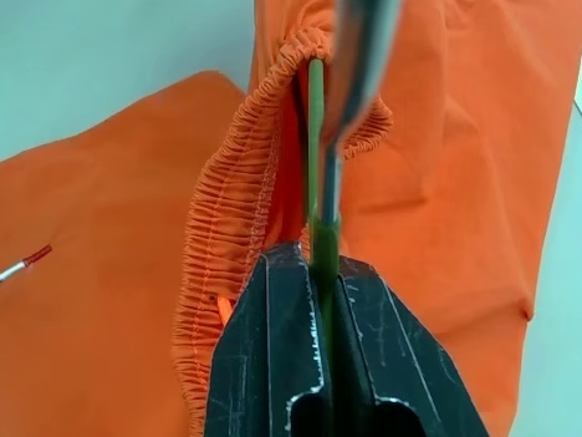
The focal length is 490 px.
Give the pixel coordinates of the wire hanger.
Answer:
(315, 120)

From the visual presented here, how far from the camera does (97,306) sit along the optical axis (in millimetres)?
223

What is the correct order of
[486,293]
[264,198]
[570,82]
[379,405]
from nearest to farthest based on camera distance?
[379,405] → [264,198] → [486,293] → [570,82]

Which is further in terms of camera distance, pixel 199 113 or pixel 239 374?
pixel 199 113

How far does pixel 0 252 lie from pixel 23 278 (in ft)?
0.059

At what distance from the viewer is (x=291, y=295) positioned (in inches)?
2.81

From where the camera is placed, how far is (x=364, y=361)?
0.204 feet

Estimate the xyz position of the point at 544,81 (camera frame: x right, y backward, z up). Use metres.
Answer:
(0.138, -0.274, 0.075)

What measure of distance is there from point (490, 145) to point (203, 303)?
16.0 centimetres

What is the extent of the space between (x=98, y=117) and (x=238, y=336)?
9.29 inches

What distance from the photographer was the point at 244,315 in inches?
2.78

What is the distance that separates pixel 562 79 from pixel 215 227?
23.7cm

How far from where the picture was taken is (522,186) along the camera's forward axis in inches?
9.06

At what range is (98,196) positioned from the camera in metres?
0.243

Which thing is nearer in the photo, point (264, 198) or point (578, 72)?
point (264, 198)

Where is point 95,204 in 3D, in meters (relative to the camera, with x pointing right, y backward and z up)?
(-0.097, -0.241, 0.007)

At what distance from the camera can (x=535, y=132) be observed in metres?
0.247

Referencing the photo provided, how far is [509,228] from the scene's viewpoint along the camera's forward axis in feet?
0.703
